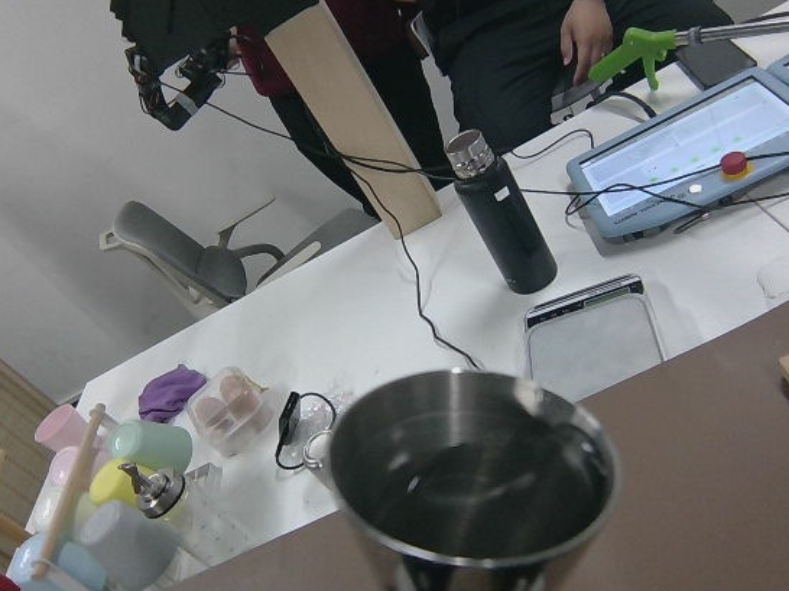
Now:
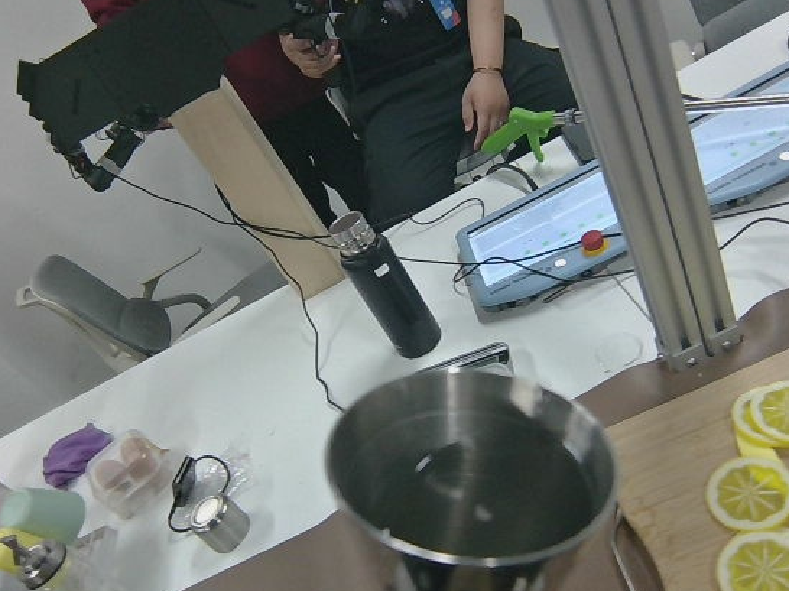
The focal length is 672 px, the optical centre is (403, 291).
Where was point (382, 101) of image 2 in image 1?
[473, 31]
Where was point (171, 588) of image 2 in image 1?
[285, 526]
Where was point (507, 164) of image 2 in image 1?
[619, 90]
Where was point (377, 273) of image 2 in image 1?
[497, 197]
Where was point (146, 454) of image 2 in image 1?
[248, 391]
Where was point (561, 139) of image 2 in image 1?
[676, 65]
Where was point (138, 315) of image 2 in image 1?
[215, 263]
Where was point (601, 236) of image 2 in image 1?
[745, 158]
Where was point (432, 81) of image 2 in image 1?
[529, 7]
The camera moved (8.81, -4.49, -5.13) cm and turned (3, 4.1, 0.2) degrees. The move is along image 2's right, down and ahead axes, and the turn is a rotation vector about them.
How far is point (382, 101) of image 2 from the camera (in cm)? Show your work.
Same point in image 1: (473, 31)
Lens distortion: small
Corrected for the turn = (473, 31) rotated by (-3, -4.1, -0.2) degrees = (423, 72)
Shift in x = 423 - 382 = 41 px
Pixels from centre = 423 - 403 = 20 px
Depth = (focal length * move right - pixels from centre * move ahead) / shift = (672 * 8.81 - 20 * (-5.13)) / 41 = (5920.32 - (-102.6)) / 41 = 6022.92 / 41 = 146.9 cm
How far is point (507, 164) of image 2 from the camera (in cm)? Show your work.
Same point in image 1: (619, 90)
Lens distortion: small
Corrected for the turn = (619, 90) rotated by (-3, -4.1, -0.2) degrees = (564, 131)
Shift in x = 564 - 507 = 57 px
Pixels from centre = 564 - 403 = 161 px
Depth = (focal length * move right - pixels from centre * move ahead) / shift = (672 * 8.81 - 161 * (-5.13)) / 57 = (5920.32 - (-825.93)) / 57 = 6746.25 / 57 = 118.4 cm
